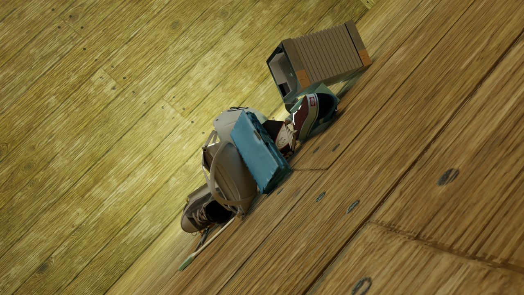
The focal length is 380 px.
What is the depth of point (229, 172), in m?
0.86
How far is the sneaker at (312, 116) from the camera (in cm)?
99.5
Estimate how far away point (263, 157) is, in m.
0.90
